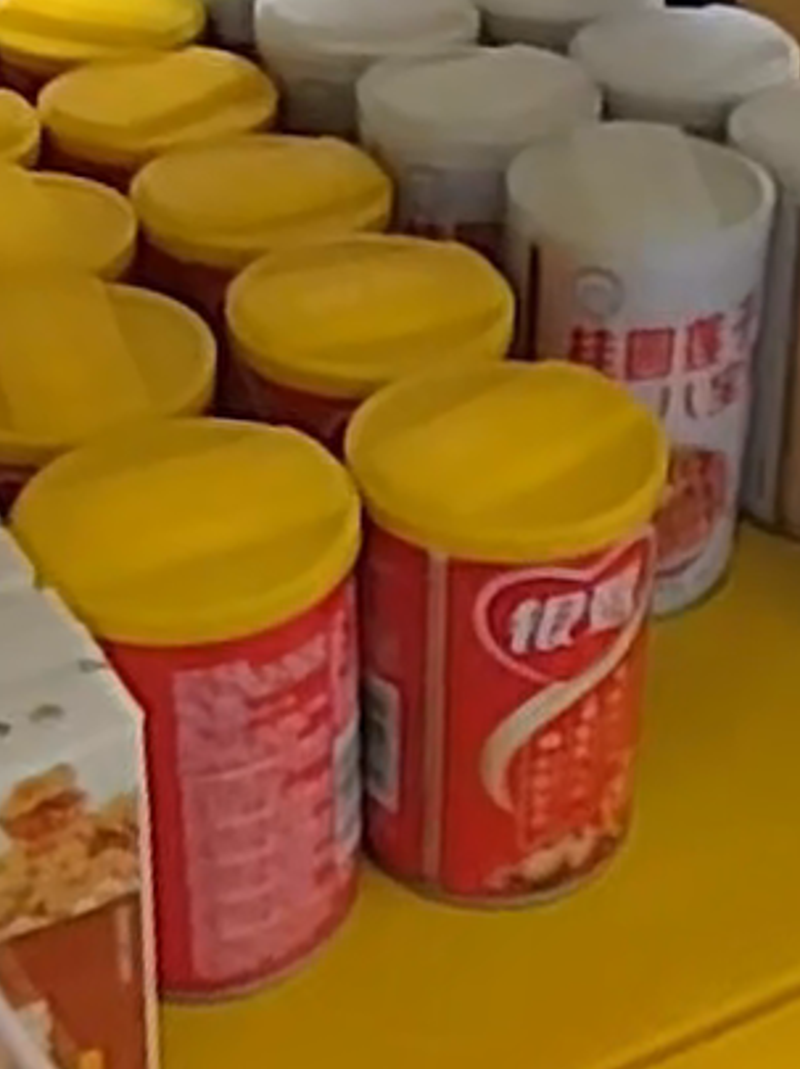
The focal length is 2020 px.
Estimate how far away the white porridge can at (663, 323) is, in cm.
52.2
